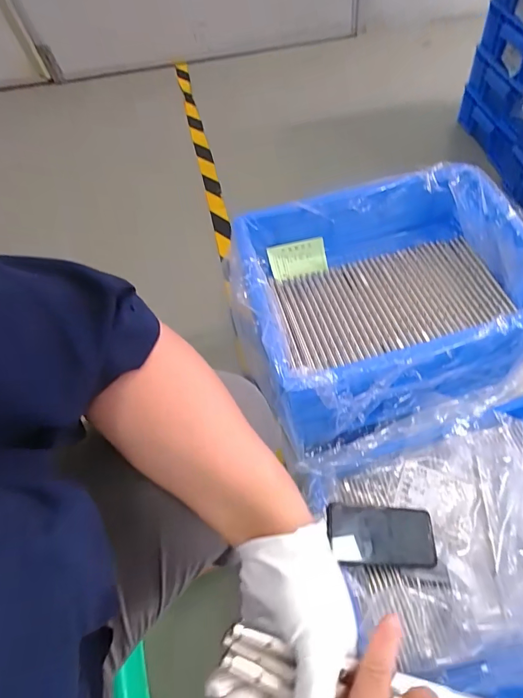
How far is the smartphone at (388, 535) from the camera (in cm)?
58.4
